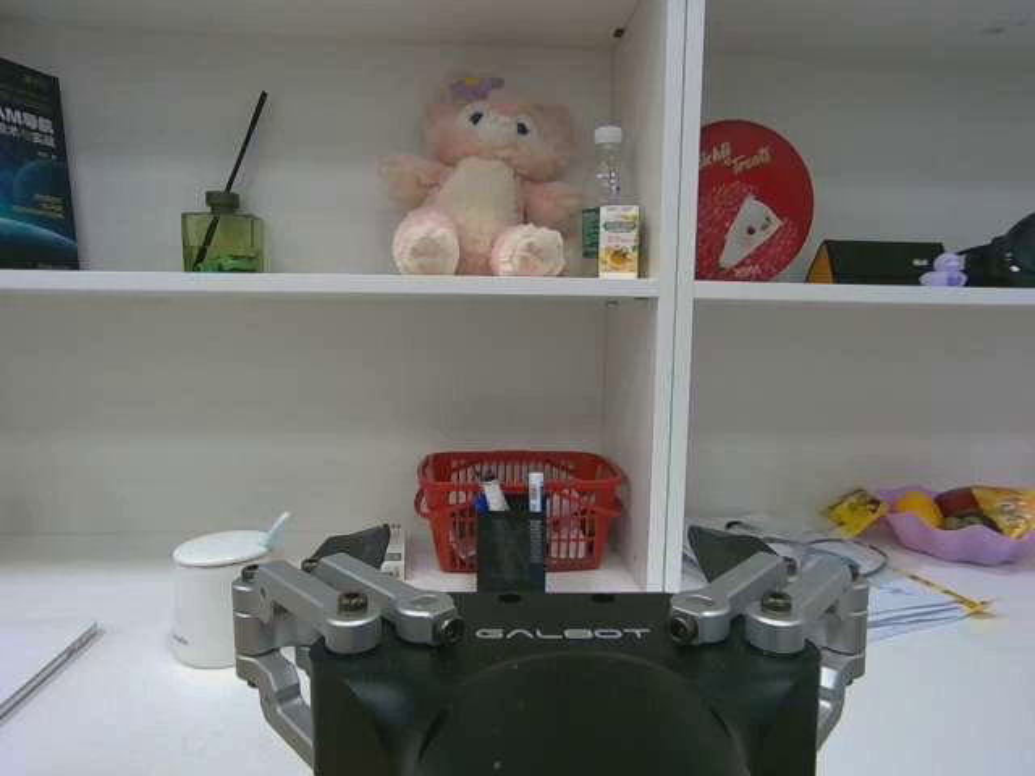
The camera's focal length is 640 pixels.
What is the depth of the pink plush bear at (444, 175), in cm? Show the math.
Real size ≈ 22.1 cm
Endpoints: (382, 175), (558, 177)
Size in the image = √((558 - 382)² + (177 - 175)²) = 176 px
Distance = focal length × real size / size in the image = 640 × 22.1 / 176 = 80.4 cm
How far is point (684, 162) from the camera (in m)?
0.643
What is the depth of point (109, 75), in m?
0.803
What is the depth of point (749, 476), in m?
0.935
